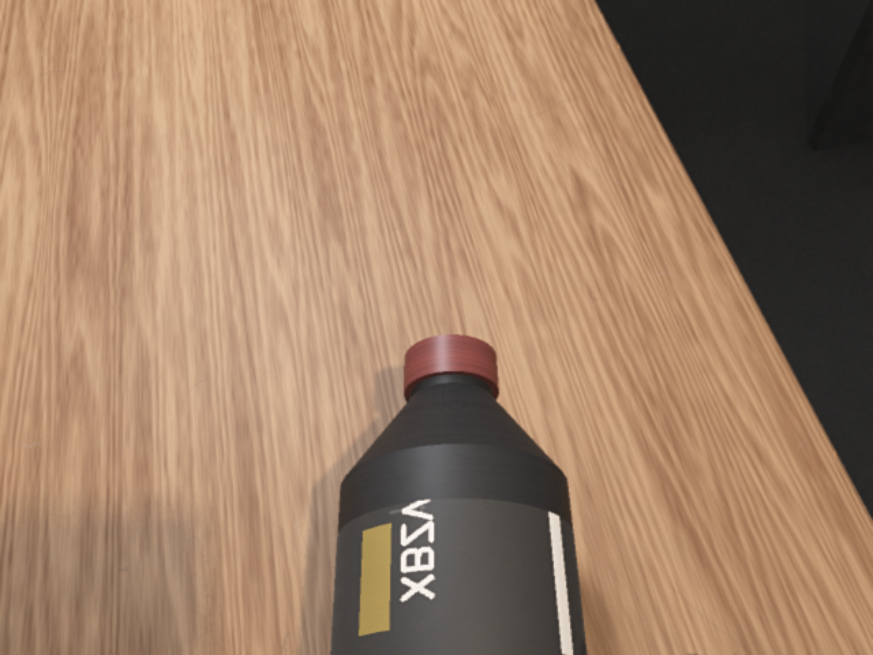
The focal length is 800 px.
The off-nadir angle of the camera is 33 deg.
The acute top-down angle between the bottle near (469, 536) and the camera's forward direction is 3 deg.
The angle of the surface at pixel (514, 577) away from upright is 65 deg.
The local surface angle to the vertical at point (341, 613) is 28 deg.
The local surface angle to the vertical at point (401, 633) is 70 deg.
